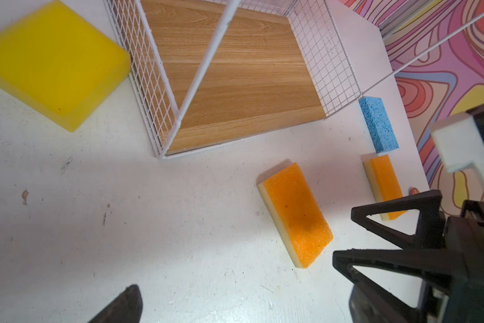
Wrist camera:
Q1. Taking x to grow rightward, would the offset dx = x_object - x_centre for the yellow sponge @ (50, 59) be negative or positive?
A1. negative

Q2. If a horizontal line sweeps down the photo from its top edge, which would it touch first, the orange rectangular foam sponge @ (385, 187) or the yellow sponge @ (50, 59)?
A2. the yellow sponge

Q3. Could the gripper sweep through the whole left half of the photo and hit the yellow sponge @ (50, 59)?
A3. yes

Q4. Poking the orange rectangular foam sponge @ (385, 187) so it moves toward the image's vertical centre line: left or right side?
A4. right

